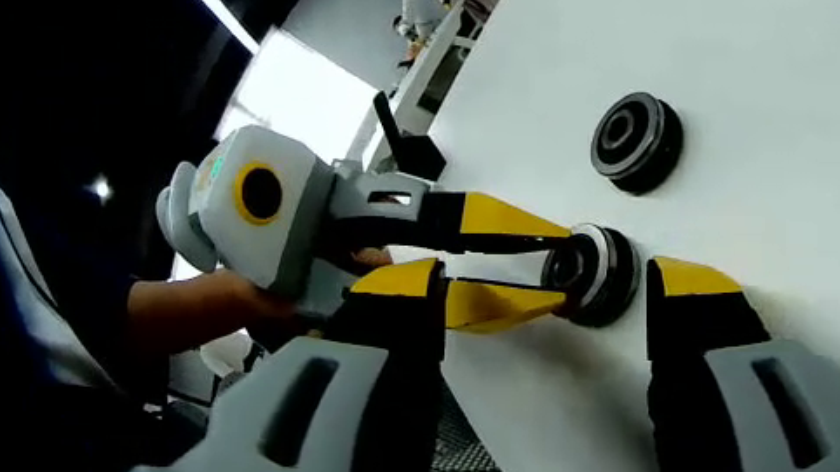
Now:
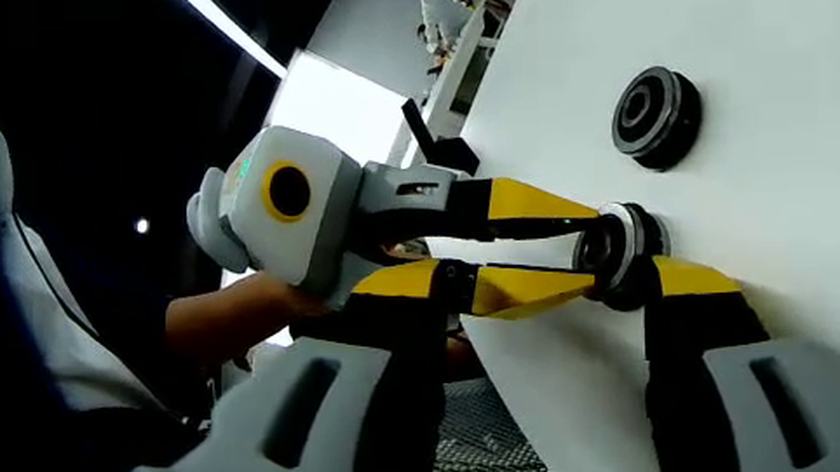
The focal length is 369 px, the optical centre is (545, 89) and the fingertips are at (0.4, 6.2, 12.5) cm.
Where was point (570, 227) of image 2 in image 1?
[541, 245]
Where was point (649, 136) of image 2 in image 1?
[629, 160]
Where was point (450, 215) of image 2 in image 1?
[421, 225]
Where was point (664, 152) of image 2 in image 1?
[643, 176]
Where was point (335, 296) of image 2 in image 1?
[303, 301]
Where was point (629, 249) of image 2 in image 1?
[602, 269]
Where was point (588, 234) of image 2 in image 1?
[558, 253]
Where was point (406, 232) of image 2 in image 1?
[376, 239]
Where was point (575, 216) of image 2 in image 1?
[548, 235]
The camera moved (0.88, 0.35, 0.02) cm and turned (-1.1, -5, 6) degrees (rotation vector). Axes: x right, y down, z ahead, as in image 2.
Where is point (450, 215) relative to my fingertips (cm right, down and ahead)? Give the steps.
In image 1: (421, 225)
Lens distortion: too large to triangulate
Depth by eye: about 15.5 cm
Right of the camera: about -4.3 cm
Down from the camera: about 5.6 cm
From the fingertips = (right, down, depth) - fingertips = (-4.3, 5.6, 15.5) - (0.4, 6.2, 12.5) = (-4.7, -0.6, 3.0) cm
Would the fingertips close on that exact spot? no
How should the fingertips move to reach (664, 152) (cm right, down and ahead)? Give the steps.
In image 1: (643, 176)
Lens distortion: small
With the camera's turn undone = (643, 176) rotated by (1.1, 5, -6) degrees = (686, 158)
Disparity in x = 686 - 664 = 22 px
Pixels from centre = 686 - 545 = 141 px
Depth = (focal length * move right - pixels from centre * move ahead) / disparity = (369 * 0.88 - 141 * 0.02) / 22 = (324.72 - 2.82) / 22 = 321.9 / 22 = 14.6 cm
Right of the camera: about 4.9 cm
Down from the camera: about 2.6 cm
From the fingertips = (right, down, depth) - fingertips = (4.9, 2.6, 14.6) - (0.4, 6.2, 12.5) = (4.5, -3.6, 2.1) cm
Would the fingertips close on that exact spot? no
